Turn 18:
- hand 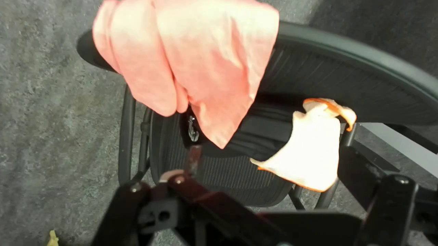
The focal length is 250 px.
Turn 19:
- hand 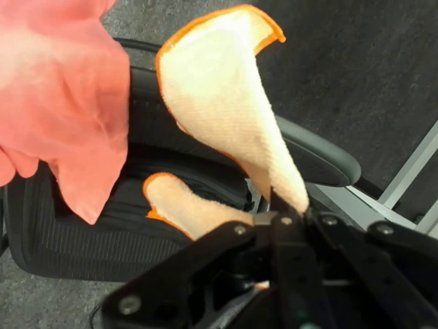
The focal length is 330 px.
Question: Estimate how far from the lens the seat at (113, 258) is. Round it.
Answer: About 93 cm.

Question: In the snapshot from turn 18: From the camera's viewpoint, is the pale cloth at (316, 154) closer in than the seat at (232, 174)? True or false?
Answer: True.

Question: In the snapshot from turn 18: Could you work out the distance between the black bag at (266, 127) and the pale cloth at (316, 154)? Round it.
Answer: About 11 cm.

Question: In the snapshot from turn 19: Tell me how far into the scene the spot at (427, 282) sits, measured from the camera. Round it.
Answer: About 10 cm.

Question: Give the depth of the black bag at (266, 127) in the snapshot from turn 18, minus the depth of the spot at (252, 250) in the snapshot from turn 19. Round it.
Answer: 29 cm.

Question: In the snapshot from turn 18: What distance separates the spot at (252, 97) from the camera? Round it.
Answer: About 37 cm.

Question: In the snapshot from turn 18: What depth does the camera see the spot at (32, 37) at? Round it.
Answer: About 123 cm.

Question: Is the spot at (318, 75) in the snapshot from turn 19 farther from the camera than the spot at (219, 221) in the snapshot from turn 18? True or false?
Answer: True.

